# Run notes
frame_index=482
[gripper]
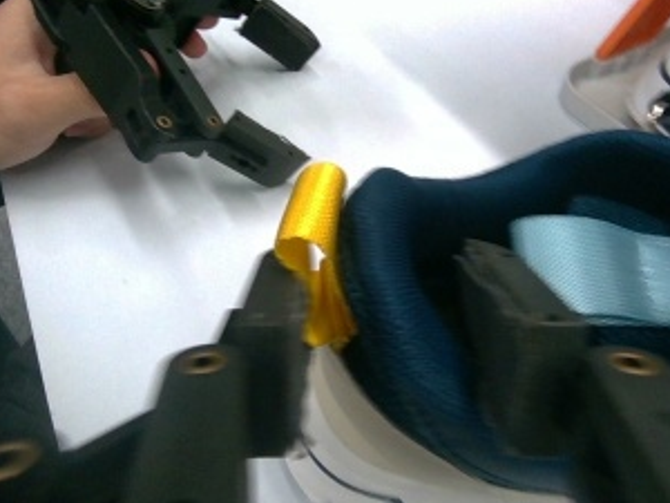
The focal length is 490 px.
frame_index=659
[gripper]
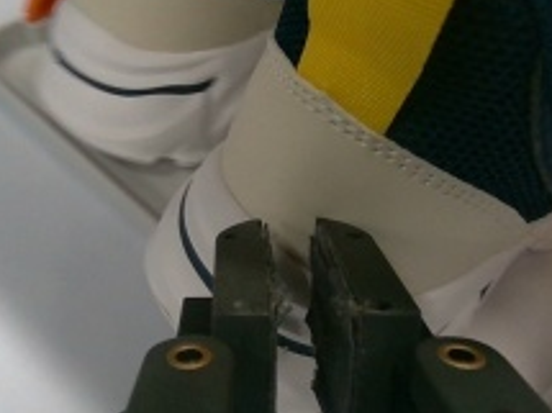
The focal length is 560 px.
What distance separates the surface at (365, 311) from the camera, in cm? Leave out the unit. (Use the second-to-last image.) 9.1
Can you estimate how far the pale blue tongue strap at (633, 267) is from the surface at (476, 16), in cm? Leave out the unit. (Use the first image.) 24.5
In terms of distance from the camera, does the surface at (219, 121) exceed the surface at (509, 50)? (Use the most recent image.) yes
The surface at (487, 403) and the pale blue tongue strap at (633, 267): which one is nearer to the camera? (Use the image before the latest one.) surface at (487, 403)
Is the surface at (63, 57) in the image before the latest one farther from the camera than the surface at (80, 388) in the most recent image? yes
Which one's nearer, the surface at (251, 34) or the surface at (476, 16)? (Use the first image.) surface at (251, 34)
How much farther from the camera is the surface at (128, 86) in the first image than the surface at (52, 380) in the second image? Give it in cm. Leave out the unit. 3.7
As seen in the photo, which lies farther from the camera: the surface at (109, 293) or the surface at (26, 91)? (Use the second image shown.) surface at (26, 91)
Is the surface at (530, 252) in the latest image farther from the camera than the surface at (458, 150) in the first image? no
